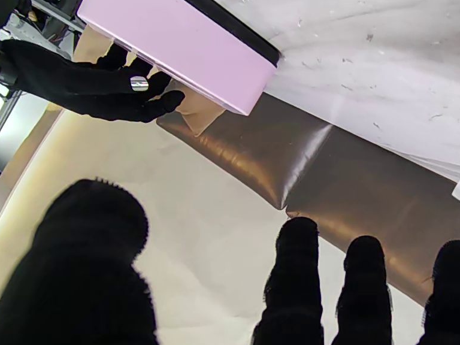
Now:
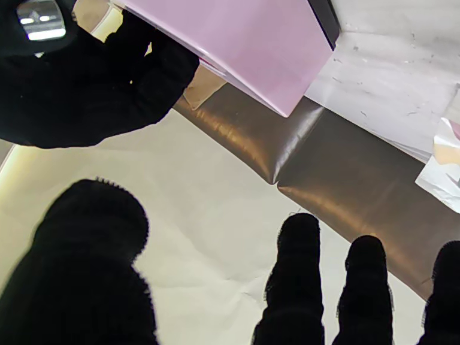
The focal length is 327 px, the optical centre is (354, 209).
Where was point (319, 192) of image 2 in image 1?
[331, 216]
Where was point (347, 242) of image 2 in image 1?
hidden
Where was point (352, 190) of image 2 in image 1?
[367, 211]
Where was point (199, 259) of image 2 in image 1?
[204, 295]
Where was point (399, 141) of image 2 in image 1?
[418, 154]
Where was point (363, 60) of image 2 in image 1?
[379, 53]
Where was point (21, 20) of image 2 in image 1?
out of view
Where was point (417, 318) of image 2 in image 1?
out of view
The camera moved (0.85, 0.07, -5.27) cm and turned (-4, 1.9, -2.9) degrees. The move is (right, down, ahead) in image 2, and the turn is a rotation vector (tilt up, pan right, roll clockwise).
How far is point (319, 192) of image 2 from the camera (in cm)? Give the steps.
Match in image 1: (331, 216)
Lens distortion: small
With the camera's turn undone = (331, 216) rotated by (4, -1.9, 2.9) degrees = (320, 192)
Shift in x = 320 - 319 = 1 px, too small to triangulate
Estimated depth ≈ 59.7 cm
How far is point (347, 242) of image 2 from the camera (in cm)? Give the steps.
Match in image 1: hidden, so can't triangulate
Estimated depth ≈ 58.0 cm
